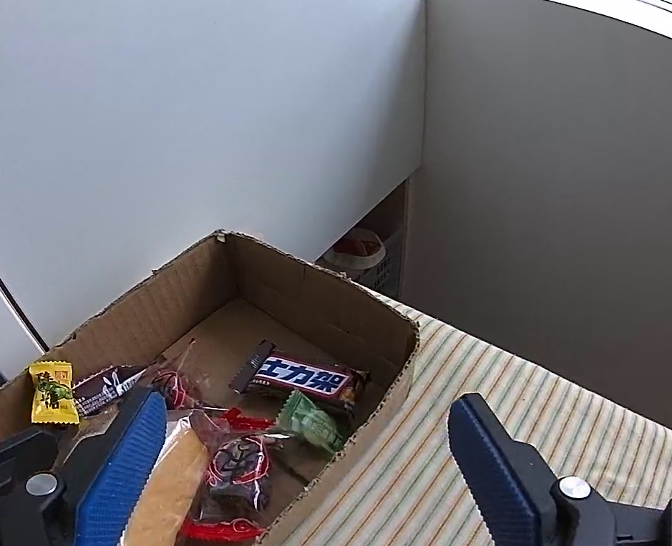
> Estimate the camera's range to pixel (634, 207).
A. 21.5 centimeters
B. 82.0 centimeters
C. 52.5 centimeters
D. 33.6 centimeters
C.
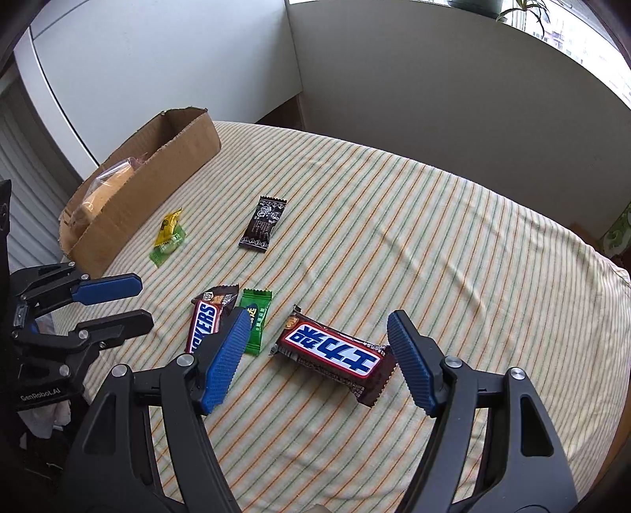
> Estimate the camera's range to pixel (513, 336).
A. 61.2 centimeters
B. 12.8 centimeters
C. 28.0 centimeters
B.
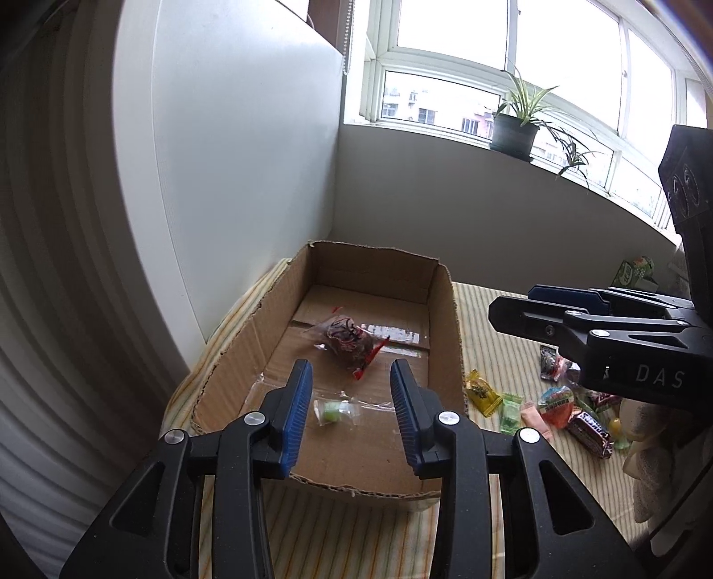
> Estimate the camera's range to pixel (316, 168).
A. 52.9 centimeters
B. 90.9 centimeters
A.
